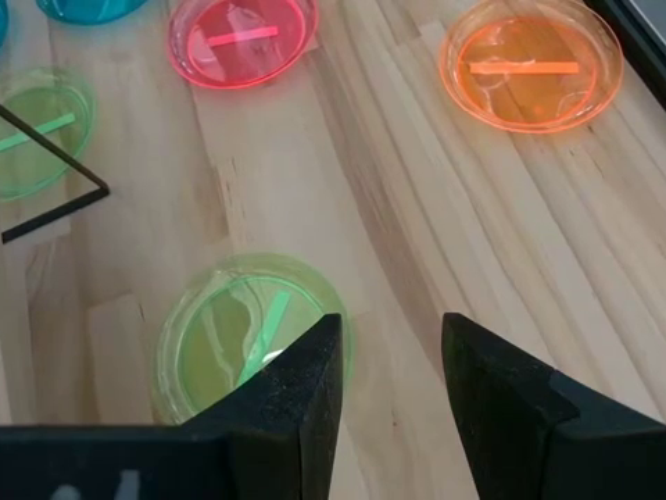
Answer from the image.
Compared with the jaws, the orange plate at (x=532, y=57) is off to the right.
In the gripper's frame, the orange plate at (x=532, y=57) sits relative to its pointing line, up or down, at 3.2 inches up.
